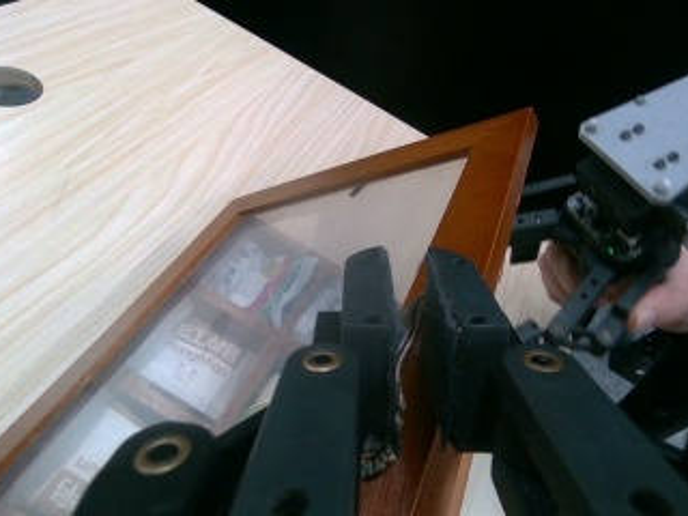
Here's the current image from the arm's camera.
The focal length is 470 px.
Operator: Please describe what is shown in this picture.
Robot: A black gripper is positioned at the edge of a brown wooden box with a transparent top and packets inside its compartments, on a light wood-grain table, while a hand and another mechanical device are visible at the right.
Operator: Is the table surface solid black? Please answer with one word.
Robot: No
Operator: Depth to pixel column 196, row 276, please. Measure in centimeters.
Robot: 27.9
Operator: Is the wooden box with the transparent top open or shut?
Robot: Shut
